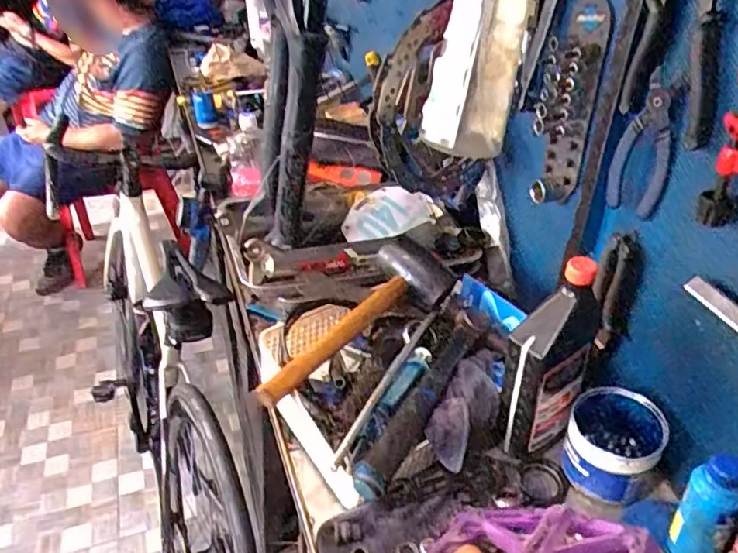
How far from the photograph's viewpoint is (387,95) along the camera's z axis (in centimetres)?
50.0

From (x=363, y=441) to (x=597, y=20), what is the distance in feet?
1.80

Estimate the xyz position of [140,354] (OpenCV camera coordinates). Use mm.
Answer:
(-547, 187, 1458)

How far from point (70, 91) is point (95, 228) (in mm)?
642

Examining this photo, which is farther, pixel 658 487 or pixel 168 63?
pixel 168 63

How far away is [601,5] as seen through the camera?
683 mm

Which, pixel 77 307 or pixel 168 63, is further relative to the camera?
pixel 77 307

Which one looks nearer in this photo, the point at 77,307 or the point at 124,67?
the point at 124,67

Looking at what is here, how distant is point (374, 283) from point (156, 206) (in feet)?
6.53

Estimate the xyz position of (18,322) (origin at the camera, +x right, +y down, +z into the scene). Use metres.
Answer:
(-1.226, 0.162, 2.132)

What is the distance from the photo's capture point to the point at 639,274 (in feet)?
2.31

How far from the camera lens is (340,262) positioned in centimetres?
89.4

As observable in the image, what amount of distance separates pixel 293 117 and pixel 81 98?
1.58 m

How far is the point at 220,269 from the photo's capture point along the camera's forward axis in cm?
126.5

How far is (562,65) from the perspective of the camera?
0.71 metres

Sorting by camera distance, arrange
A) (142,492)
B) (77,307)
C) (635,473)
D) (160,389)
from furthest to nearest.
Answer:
(77,307), (142,492), (160,389), (635,473)

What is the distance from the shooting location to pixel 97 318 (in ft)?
7.06

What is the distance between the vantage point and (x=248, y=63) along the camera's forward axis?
1667mm

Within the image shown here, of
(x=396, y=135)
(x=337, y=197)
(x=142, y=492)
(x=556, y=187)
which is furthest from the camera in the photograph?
(x=142, y=492)

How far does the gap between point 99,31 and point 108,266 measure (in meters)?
0.94

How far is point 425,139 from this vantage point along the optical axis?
1.593 ft

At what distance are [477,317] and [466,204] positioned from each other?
0.810 feet

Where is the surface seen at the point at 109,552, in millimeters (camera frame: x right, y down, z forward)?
(-649, 692, 1524)
